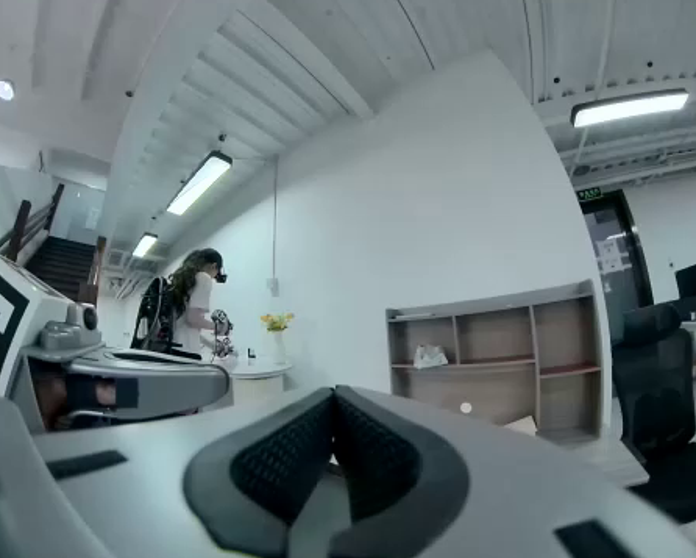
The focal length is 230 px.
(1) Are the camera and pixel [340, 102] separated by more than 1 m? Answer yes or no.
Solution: Yes
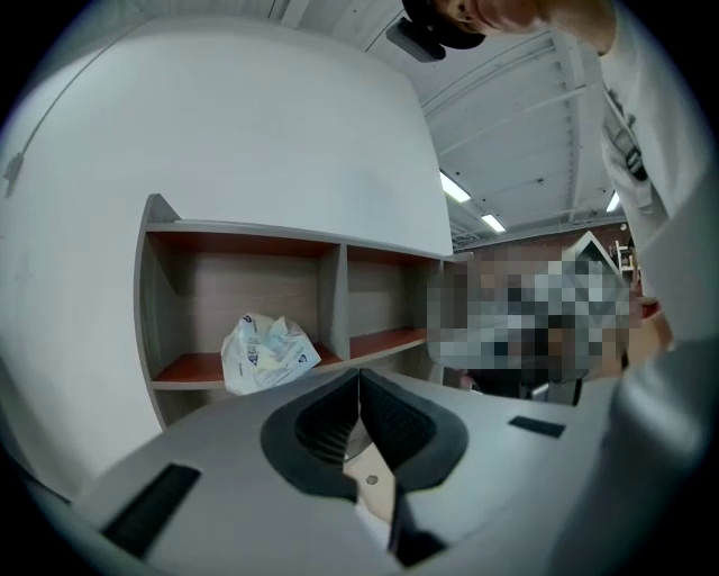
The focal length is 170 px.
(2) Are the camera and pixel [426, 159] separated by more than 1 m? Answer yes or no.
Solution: No
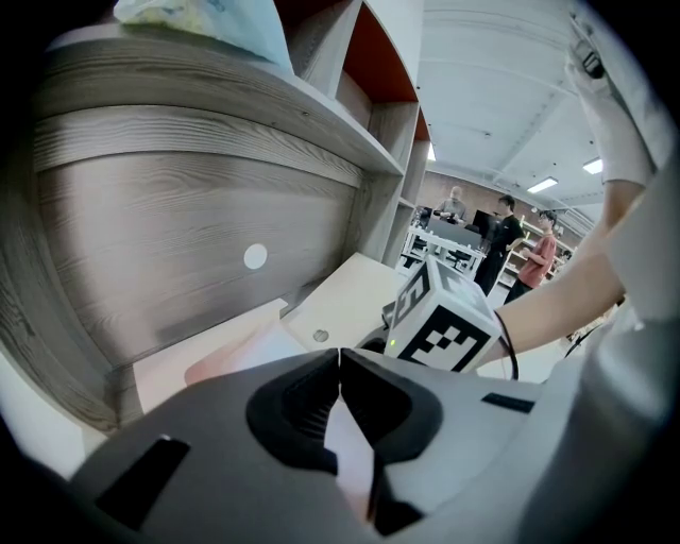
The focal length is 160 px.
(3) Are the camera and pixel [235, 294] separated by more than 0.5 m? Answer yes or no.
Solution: No
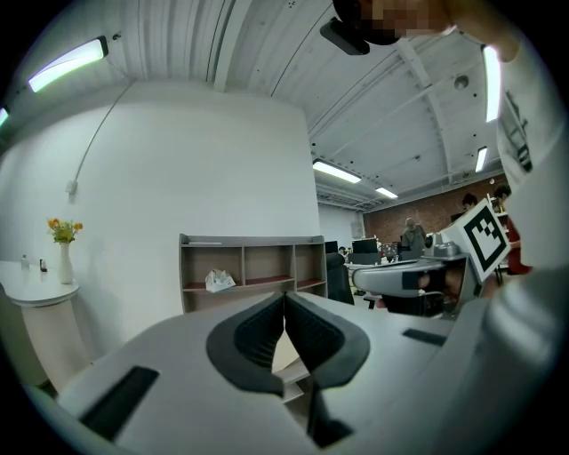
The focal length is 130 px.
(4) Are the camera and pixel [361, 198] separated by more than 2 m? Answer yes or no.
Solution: Yes
